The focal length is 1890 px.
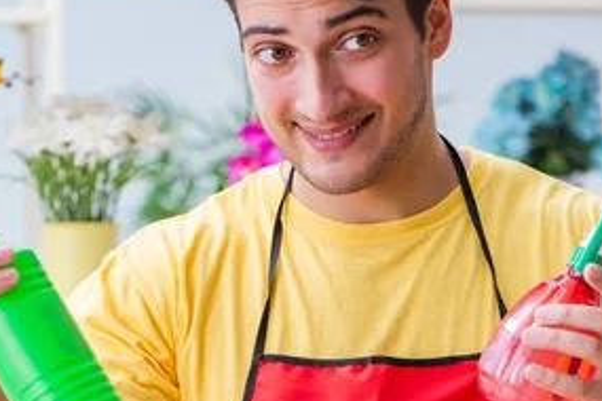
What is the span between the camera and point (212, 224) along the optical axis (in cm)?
191

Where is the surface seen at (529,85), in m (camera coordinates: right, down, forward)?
(0.37, -0.19, 3.09)

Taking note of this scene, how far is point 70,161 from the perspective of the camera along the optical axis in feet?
9.09

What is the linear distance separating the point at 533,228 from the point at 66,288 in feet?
3.31

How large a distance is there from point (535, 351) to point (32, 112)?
149 centimetres

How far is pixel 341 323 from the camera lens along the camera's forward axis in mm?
1848

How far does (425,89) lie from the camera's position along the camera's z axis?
1.85m

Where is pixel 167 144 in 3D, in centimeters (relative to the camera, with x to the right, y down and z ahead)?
(-20, -8, 281)

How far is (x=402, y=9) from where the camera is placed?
5.88 feet

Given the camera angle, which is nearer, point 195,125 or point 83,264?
point 83,264

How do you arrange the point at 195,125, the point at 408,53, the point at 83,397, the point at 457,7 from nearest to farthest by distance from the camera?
1. the point at 83,397
2. the point at 408,53
3. the point at 457,7
4. the point at 195,125

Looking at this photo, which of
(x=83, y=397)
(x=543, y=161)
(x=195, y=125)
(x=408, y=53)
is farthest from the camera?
(x=195, y=125)

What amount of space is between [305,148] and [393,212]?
16 centimetres

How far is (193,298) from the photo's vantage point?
6.12 ft

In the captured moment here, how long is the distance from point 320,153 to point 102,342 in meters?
0.28

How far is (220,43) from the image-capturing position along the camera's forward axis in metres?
5.67

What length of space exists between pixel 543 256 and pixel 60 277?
1.04m

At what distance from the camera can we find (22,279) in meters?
1.34

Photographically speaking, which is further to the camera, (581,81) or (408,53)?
(581,81)

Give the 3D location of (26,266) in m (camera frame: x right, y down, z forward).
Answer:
(-0.19, 0.05, 1.34)

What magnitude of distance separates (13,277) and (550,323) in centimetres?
42

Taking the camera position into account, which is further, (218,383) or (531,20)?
(531,20)

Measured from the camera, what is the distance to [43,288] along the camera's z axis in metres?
1.34
